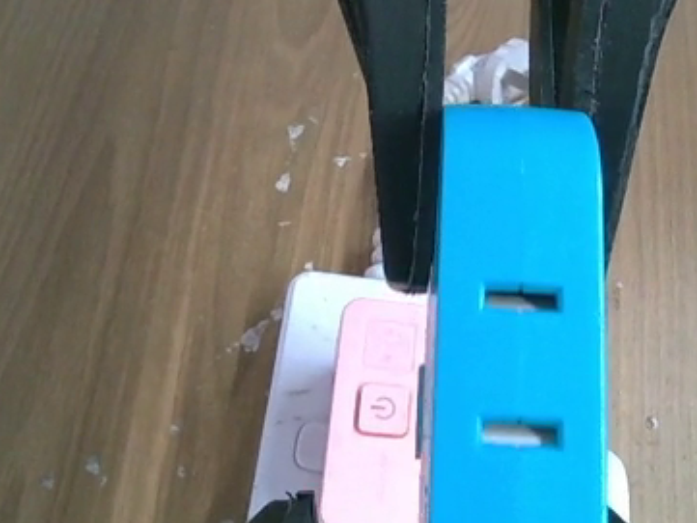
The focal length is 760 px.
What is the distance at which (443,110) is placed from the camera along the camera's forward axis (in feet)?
0.283

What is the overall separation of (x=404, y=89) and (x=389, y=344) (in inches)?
4.27

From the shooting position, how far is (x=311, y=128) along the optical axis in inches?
12.87

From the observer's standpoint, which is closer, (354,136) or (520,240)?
(520,240)

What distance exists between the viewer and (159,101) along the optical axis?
0.330m

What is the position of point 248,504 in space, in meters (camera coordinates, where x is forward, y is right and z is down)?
(0.262, -0.034, 0.083)

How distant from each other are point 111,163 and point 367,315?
16.6 centimetres

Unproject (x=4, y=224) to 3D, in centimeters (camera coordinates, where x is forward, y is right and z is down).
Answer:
(30.4, -13.1, -1.4)

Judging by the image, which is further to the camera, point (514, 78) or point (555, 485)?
point (514, 78)

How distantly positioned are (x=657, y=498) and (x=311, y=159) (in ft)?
0.623

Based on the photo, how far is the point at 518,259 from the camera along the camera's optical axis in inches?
3.00

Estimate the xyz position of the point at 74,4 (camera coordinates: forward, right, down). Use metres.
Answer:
(0.350, -0.121, -0.114)

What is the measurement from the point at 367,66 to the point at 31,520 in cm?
22.6

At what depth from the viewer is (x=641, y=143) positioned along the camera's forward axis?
329 mm

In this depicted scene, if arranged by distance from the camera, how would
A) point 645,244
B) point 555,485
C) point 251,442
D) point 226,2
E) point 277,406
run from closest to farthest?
point 555,485
point 277,406
point 251,442
point 645,244
point 226,2

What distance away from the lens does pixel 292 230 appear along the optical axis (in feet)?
1.005

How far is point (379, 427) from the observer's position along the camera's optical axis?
183 millimetres

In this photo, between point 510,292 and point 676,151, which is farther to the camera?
point 676,151

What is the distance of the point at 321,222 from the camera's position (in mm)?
308

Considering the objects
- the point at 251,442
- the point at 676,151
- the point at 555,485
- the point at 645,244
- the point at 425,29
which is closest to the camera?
the point at 555,485

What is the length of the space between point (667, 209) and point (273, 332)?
17.4 cm

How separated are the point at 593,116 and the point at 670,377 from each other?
222 millimetres

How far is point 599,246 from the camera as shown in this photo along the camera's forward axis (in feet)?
0.249
